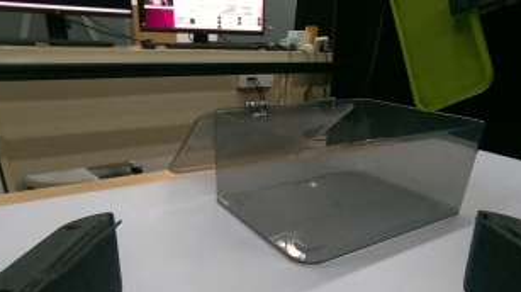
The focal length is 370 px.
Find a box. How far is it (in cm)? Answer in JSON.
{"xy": [350, 196], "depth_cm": 28.7}
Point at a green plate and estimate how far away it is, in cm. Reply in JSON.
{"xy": [442, 51], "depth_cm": 36.9}
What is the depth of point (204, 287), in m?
0.27
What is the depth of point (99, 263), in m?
0.08
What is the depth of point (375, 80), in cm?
150.0
